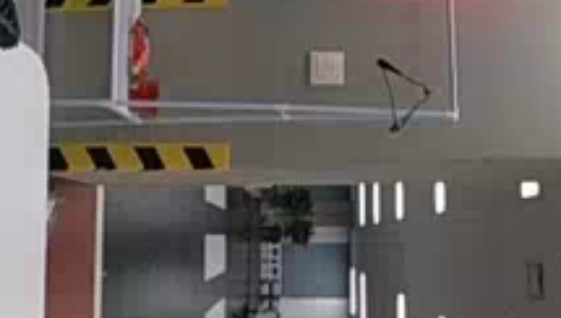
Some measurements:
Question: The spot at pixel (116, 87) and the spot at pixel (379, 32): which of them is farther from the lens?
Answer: spot at pixel (379, 32)

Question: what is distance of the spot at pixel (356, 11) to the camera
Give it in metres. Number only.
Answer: 2.2

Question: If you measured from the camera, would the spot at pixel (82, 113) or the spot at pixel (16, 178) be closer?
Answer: spot at pixel (16, 178)

